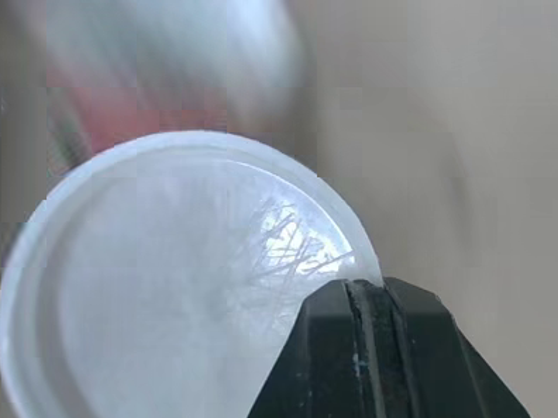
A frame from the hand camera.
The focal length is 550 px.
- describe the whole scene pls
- A round, white, scratched plastic piece, possibly a lid or plate, fills the lower left, with light glaring off its right side. A dark gripper reaches in from the bottom and overlaps its edge. Behind it is a plain beige-grey surface, with blurred pale and reddish shapes at the upper left.
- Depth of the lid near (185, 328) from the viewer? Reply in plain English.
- The depth is 4.2 inches.
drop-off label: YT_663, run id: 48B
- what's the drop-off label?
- The drop-off label is YT_663.
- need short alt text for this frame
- Dark gripper at the edge of a scratched round white plastic piece.
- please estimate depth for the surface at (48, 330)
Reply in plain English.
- Depth: 4.1 inches.
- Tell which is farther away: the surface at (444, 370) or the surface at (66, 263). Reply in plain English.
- I'd go with the surface at (66, 263).
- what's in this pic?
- A close-up of a round white plastic lid or shallow dish with a dark gripper at its edge and blurry red and pale shapes behind it.
